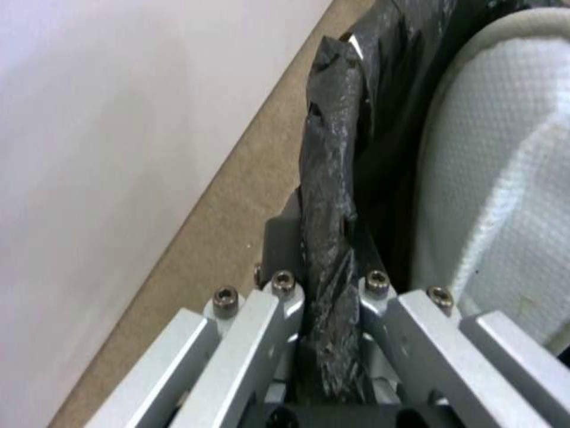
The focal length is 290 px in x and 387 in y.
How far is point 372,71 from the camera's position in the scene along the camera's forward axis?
4.82 inches

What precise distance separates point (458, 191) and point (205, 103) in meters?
0.425

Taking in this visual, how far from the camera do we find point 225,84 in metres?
0.518

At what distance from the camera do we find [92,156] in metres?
0.329

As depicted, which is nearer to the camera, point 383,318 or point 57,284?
point 383,318

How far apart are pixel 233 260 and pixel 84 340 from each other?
236 mm

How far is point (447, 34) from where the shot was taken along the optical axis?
13.5 cm

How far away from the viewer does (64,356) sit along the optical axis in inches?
15.49

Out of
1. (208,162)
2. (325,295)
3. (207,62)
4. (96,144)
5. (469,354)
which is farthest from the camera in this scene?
(208,162)

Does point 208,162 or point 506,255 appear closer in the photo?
point 506,255

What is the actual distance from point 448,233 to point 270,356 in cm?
11.0

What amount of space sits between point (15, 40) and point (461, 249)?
33.2cm

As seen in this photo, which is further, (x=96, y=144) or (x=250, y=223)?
(x=250, y=223)

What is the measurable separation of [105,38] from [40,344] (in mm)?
287

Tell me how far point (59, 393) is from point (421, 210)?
503 millimetres

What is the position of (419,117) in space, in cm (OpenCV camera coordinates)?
(7.2, -3.7, 15.2)

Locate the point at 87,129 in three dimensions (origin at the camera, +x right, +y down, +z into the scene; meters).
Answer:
(-0.211, -0.066, 0.312)

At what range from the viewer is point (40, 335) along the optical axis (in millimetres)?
350

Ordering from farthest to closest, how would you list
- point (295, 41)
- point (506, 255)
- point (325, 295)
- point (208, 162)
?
point (295, 41) → point (208, 162) → point (506, 255) → point (325, 295)

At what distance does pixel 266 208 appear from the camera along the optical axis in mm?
574

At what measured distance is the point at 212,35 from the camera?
0.442 metres

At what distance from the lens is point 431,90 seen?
5.75 inches

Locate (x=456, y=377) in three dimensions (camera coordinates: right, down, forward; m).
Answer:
(0.038, 0.027, 0.062)
